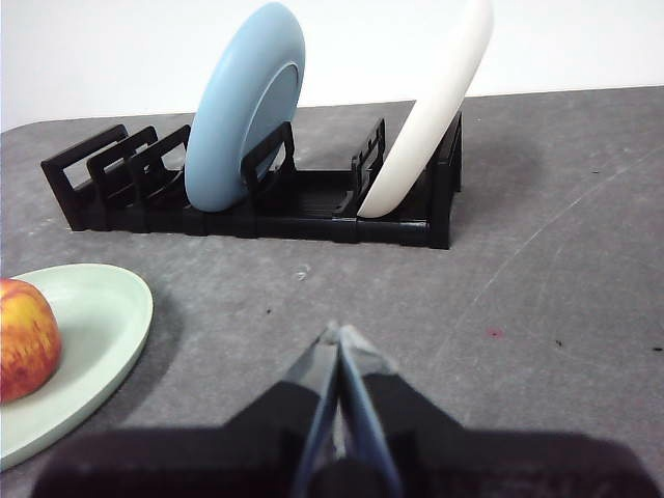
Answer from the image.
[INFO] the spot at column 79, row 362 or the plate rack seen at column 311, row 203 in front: spot at column 79, row 362
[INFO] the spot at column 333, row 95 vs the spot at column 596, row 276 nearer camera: spot at column 596, row 276
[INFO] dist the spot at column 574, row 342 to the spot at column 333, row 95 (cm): 61.5
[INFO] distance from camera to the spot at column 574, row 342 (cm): 28.8
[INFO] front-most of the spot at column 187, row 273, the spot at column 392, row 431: spot at column 392, row 431
